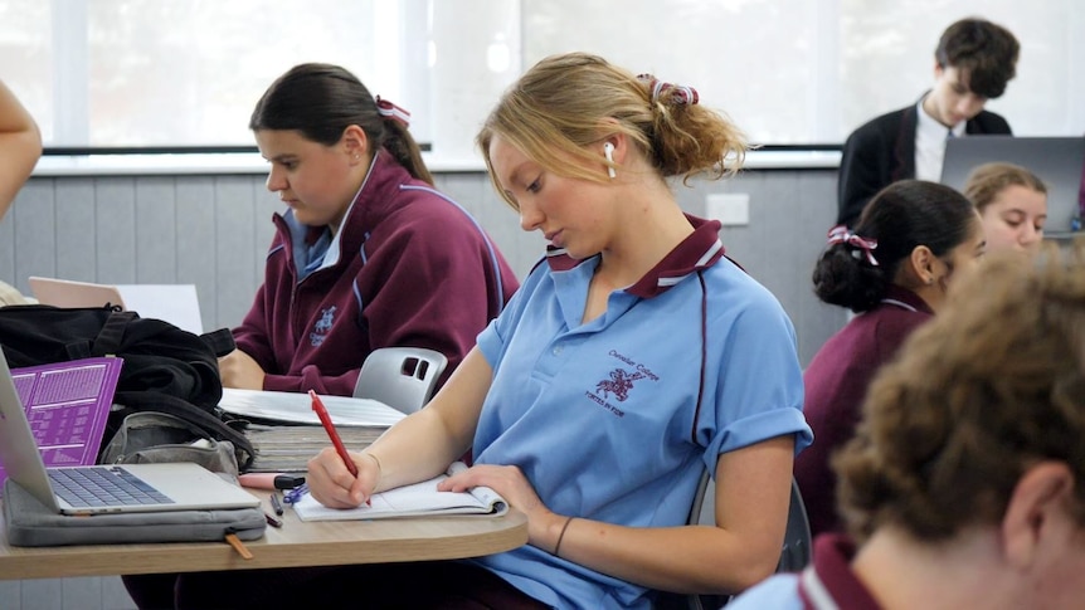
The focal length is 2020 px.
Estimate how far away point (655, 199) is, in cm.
235.8
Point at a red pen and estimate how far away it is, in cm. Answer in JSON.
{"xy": [334, 435], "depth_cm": 216.1}
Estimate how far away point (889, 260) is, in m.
3.145
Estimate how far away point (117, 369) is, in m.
2.323
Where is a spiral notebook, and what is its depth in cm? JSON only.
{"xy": [412, 502], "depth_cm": 215.9}
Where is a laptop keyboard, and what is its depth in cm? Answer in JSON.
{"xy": [103, 487], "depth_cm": 206.6}
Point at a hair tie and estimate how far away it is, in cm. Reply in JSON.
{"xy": [677, 91], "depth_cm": 239.8}
